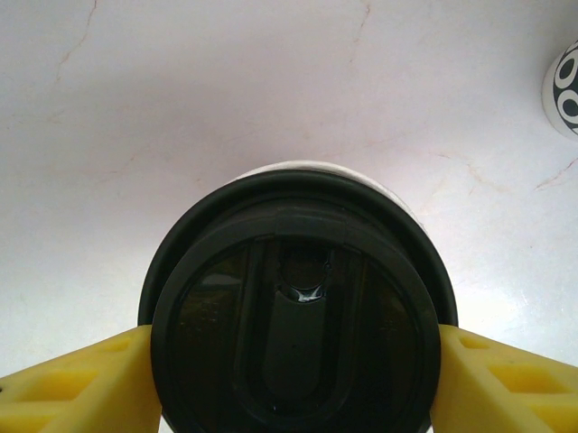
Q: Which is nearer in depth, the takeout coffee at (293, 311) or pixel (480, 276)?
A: The takeout coffee at (293, 311)
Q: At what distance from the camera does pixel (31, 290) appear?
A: 22.3 cm
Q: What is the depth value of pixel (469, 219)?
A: 21.8 cm
